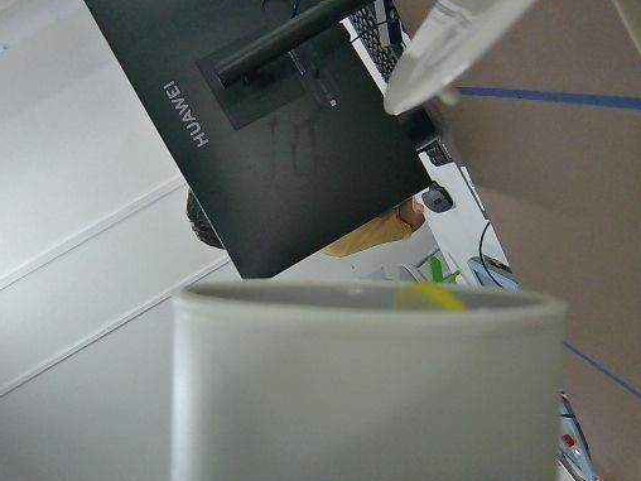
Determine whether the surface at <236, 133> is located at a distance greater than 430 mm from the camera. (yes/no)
yes
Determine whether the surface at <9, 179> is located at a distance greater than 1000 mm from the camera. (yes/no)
yes
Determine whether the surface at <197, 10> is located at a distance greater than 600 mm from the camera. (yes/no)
yes
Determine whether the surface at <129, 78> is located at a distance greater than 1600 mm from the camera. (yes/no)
no
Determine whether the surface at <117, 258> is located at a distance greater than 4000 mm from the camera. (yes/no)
no
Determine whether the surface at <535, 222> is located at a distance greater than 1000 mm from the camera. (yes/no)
no
